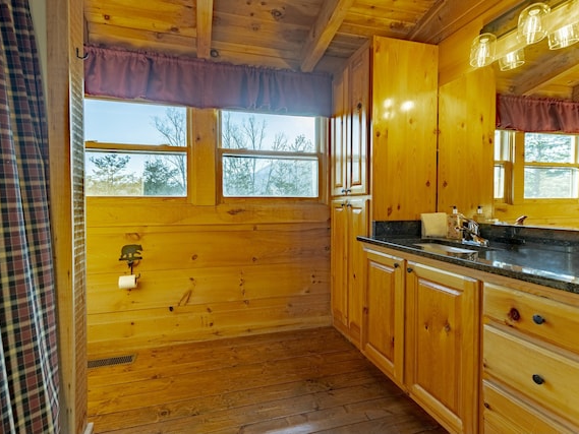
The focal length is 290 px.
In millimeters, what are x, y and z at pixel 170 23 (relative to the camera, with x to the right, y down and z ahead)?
(-856, -1384, 2044)

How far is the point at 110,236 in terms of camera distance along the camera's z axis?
215 cm

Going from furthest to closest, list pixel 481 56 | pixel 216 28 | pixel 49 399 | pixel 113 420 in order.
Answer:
pixel 216 28 > pixel 481 56 > pixel 113 420 > pixel 49 399

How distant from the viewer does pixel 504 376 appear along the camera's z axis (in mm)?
1073

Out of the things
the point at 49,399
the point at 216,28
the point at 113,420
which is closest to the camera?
the point at 49,399

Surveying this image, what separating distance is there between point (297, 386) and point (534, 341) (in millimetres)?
1255

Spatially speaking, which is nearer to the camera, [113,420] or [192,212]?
[113,420]

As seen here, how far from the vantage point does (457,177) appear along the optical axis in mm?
2063

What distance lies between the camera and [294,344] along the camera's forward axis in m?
2.31

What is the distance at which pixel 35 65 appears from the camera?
3.07 ft

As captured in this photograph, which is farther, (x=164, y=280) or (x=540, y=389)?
(x=164, y=280)

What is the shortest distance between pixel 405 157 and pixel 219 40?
1646 millimetres

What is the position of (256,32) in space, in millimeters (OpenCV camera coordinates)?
(-253, -1410, 2200)

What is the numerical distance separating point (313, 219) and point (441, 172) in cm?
106

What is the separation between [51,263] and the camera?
3.20ft

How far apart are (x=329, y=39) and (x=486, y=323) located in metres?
1.93

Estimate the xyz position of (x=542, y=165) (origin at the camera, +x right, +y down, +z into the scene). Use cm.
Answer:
(134, -28, 160)

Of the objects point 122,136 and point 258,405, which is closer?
point 258,405

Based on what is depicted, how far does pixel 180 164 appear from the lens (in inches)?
91.8

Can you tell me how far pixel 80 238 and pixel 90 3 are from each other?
67.4 inches

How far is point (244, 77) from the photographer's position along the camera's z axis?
2.34m

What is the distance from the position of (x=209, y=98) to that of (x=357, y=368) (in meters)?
2.26

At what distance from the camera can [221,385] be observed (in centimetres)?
177
